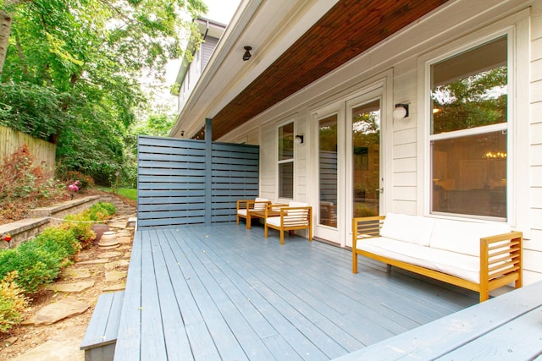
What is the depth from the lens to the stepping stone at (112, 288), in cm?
291.8
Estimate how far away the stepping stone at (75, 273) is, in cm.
337.7
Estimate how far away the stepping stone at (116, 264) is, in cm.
372.1
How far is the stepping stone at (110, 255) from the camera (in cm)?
420.7
